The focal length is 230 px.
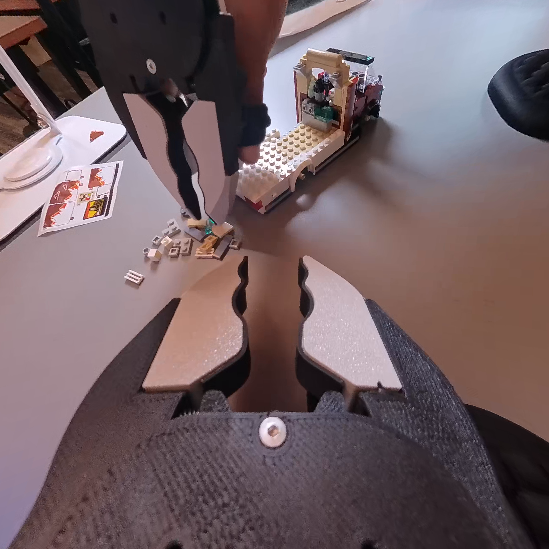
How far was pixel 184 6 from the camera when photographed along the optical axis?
0.10m

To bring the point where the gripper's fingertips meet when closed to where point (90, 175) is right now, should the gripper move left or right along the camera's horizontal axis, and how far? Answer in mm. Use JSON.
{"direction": "left", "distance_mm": 222}

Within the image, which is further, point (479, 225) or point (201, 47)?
point (479, 225)

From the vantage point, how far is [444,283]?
156mm

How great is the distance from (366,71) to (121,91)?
19.2 cm

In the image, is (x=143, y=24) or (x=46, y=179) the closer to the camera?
(x=143, y=24)

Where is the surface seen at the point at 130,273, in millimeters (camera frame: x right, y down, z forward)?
(-126, -1, 201)

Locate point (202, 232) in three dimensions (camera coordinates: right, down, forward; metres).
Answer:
(-0.065, -0.038, 0.208)

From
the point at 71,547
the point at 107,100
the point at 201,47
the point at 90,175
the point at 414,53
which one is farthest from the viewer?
the point at 107,100

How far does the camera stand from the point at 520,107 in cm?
20.6

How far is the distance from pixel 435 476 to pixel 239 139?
16.0cm

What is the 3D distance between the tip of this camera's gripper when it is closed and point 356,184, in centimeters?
12.5

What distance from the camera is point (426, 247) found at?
17.1 cm

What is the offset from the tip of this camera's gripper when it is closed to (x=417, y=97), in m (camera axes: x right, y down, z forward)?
(0.160, -0.189, 0.113)

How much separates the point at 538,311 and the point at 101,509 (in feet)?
0.70

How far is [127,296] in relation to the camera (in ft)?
0.63

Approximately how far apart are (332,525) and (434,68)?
0.42 metres

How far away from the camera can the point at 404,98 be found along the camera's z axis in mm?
260

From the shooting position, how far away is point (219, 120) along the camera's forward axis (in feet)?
0.43

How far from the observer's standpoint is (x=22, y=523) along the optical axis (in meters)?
0.13

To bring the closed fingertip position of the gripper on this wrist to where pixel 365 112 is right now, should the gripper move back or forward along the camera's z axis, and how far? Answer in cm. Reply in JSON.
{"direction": "forward", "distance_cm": 8.1}

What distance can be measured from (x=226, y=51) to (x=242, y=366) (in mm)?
140

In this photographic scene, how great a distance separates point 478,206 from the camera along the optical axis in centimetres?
18.0

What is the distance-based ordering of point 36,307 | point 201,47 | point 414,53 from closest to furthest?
point 201,47
point 36,307
point 414,53

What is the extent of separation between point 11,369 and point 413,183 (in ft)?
1.17

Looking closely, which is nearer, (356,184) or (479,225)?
(479,225)

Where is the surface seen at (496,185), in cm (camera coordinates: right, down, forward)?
(18.0, -7.2, 18.6)
